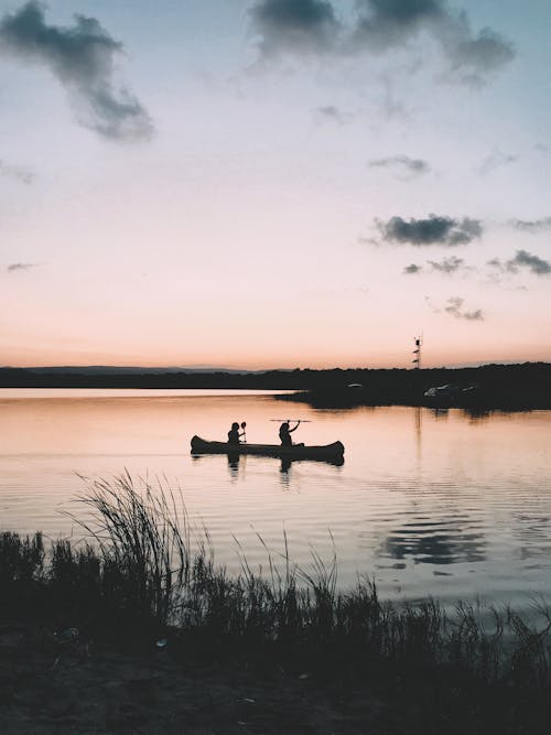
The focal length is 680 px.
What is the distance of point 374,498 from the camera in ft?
96.9

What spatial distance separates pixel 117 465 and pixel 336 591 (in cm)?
2985

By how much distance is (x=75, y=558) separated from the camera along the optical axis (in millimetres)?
13797

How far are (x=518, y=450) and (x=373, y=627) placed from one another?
41415mm

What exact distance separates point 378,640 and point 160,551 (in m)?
4.75

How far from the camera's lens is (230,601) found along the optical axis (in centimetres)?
1060

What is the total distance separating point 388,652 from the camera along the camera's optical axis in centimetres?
920

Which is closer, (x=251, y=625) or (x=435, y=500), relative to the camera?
(x=251, y=625)

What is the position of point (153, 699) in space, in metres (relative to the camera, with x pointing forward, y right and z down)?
(7.60, -1.36, 3.70)

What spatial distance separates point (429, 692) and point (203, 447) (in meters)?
38.0

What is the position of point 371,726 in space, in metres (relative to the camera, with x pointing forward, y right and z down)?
(7.14, 1.01, 3.76)

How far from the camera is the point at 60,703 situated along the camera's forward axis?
734 centimetres

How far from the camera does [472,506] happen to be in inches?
1077

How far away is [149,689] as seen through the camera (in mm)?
7879

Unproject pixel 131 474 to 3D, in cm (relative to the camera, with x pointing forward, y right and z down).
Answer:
(3756, -792, 589)

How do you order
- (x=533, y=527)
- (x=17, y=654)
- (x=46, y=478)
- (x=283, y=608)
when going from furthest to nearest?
(x=46, y=478)
(x=533, y=527)
(x=283, y=608)
(x=17, y=654)

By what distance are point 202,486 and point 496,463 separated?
743 inches

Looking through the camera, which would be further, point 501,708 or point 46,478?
point 46,478

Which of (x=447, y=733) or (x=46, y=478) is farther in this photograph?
(x=46, y=478)

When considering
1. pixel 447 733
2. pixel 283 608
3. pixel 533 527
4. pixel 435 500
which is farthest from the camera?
pixel 435 500

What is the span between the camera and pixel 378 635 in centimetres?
960

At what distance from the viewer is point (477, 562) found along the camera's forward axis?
17.5m

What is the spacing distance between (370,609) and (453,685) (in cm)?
219
